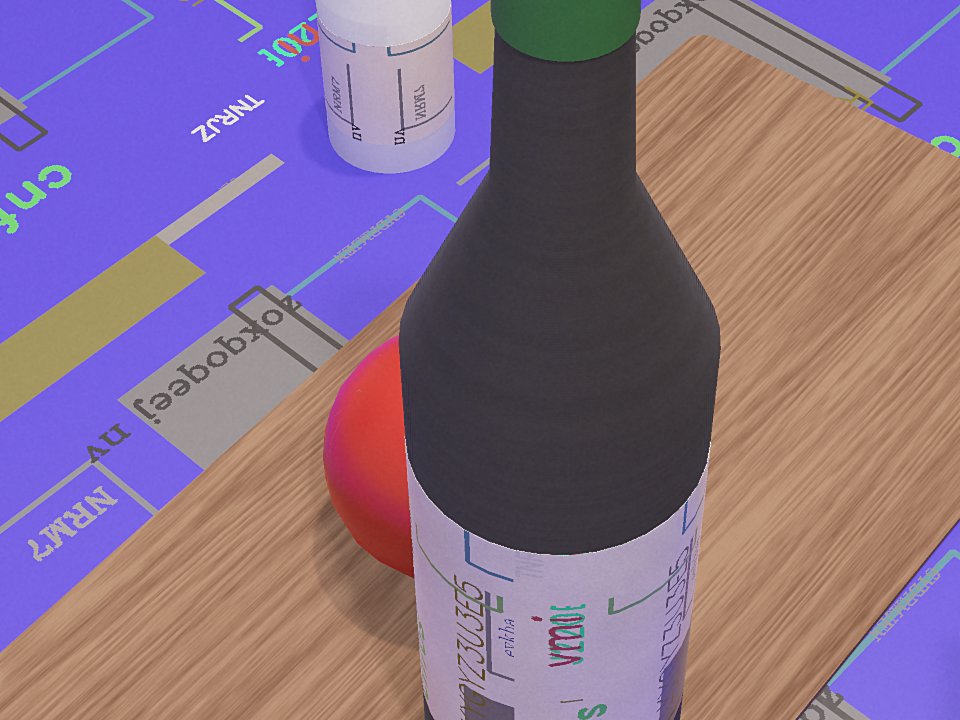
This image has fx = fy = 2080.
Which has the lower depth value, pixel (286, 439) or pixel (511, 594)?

Pixel (511, 594).

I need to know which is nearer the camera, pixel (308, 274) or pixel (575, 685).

Pixel (575, 685).

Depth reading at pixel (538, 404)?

0.460 m.

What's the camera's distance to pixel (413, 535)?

0.536 m.

